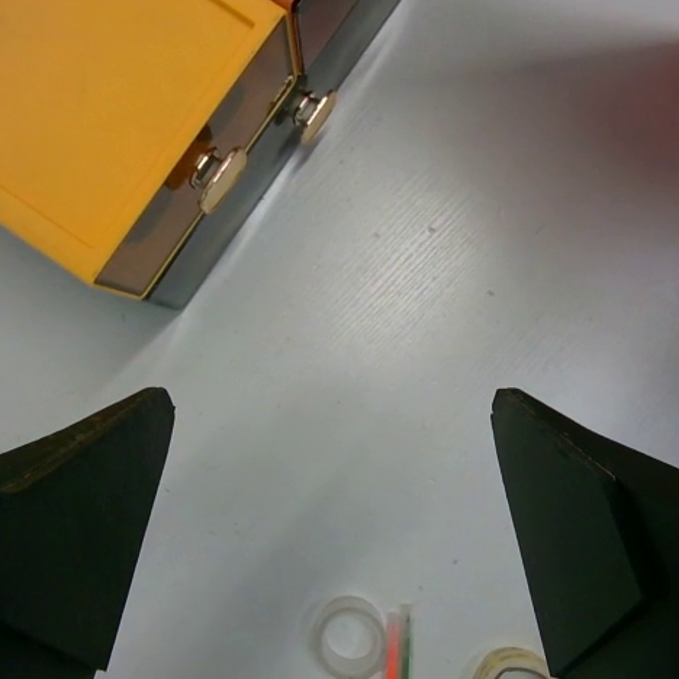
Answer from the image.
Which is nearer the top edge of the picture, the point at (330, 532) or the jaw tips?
The jaw tips
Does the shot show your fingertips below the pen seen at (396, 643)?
No
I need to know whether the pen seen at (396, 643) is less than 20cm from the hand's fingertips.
No
